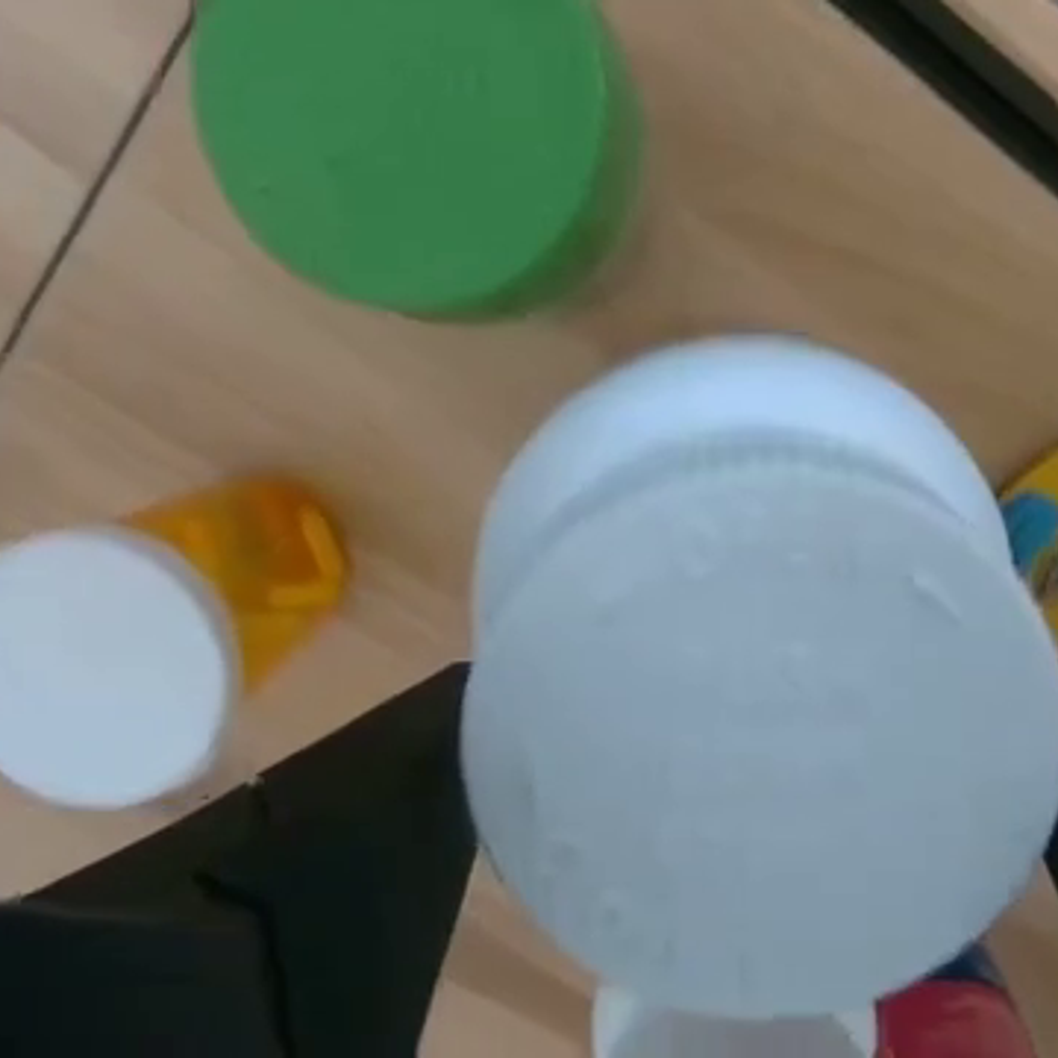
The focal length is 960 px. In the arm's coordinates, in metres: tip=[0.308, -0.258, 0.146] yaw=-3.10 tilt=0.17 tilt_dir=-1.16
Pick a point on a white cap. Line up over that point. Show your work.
White cap: at (86, 636)
Spot straight below the gripper: (766, 698)
Gap right in the image ≈ -0.103 m
Gap up in the image ≈ -0.005 m (measured in the arm's xy plane; from this camera angle, the point appears above the landing spot)
Image right, in the arm's axes = (cos(yaw), sin(yaw)) = (cos(-3.10), sin(-3.10)) = (-0.999, -0.042)
Image up, in the arm's axes = (-sin(yaw), cos(yaw)) = (0.042, -0.999)
Move = gap right · image right + gap up · image up = -0.103 · (-0.999, -0.042) + (-0.005) · (0.042, -0.999) = (0.103, 0.009) m
Target = tip + move = (0.308, -0.258) + (0.103, 0.009) = (0.411, -0.249) m
Distance to move = √(0.103² + 0.009²) = 0.103 m
Lined up already (within 0.02 m)? 0.103 ≥ 0.02, so no
